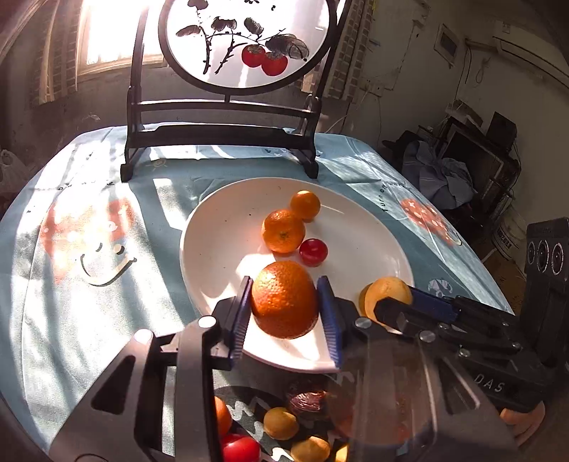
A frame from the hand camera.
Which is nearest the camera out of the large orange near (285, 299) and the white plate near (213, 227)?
The large orange
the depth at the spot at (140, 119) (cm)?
Roughly 30.8 centimetres
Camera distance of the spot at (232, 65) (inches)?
Roughly 11.4 inches
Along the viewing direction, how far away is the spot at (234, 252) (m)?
Roughly 0.226 metres
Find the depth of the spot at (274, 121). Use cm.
Roughly 97.4 centimetres
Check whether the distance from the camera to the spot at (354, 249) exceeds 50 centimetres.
No
